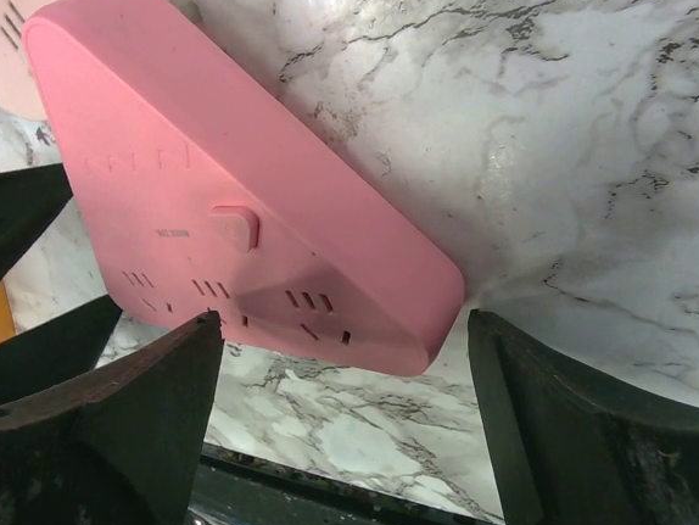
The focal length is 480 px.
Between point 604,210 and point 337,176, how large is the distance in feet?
0.227

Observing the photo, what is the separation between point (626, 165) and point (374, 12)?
0.072 metres

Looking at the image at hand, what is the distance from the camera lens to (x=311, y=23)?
13.2cm

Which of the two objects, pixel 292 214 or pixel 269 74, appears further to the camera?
pixel 269 74

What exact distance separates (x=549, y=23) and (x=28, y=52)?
0.425 feet

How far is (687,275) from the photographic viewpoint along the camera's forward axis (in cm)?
11.3

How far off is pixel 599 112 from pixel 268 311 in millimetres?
105

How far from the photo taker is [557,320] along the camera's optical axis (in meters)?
0.138

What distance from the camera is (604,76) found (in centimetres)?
10.1

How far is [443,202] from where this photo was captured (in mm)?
138

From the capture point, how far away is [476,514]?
8.12 inches

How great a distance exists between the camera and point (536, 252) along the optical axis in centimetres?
13.0

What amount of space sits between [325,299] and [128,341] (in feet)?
0.735

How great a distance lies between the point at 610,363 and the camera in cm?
13.5

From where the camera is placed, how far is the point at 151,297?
0.188 m

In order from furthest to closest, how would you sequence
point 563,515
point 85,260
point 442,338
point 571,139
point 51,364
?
point 85,260, point 51,364, point 442,338, point 571,139, point 563,515

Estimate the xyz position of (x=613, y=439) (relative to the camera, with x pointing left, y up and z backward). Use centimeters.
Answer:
(-3.6, -2.4, -6.3)

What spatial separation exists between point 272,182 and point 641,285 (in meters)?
0.098

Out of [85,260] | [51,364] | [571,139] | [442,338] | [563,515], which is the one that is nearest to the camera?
[563,515]

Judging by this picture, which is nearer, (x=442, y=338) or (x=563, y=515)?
(x=563, y=515)

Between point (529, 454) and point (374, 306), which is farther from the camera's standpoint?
point (374, 306)

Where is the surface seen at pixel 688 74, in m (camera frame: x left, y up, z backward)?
(-0.069, 0.038, -0.094)

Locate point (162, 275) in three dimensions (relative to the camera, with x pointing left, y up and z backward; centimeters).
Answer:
(6.6, -0.5, -17.0)
